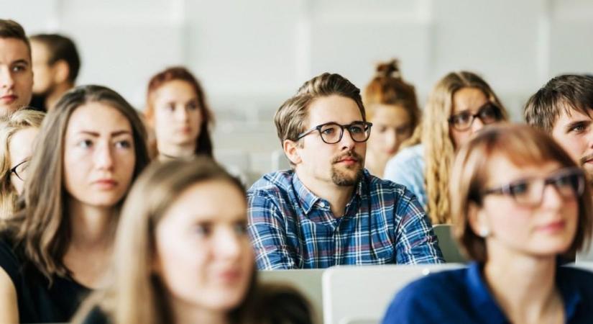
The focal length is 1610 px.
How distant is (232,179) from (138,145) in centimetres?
115

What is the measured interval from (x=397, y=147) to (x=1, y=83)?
262 centimetres

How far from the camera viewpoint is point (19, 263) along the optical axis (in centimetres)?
368

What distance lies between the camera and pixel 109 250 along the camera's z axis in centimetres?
390

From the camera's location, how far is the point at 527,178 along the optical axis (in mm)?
2986

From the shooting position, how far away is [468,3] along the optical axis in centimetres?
1162

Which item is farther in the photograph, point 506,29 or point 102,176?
point 506,29

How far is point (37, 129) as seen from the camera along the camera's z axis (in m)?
4.64

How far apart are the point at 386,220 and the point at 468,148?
199 centimetres

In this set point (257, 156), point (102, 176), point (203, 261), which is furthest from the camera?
point (257, 156)

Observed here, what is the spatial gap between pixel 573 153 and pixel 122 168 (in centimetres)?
192

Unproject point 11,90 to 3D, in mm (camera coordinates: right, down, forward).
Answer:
(-1095, -274, 6176)

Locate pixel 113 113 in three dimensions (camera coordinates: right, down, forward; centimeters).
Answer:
(-44, -12, 387)

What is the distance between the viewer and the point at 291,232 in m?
5.01

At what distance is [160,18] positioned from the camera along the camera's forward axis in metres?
11.3

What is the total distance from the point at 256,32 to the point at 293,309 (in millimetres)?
8620

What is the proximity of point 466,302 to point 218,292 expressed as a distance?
0.63 m

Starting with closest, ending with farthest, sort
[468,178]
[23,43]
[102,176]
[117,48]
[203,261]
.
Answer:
[203,261] < [468,178] < [102,176] < [23,43] < [117,48]

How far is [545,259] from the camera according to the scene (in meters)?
3.08

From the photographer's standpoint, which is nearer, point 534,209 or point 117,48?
point 534,209

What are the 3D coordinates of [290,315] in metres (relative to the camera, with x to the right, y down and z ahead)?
(-0.01, 0.27, 2.86)

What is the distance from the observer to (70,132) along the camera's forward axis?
3.81 m

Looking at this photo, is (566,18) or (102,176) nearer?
(102,176)
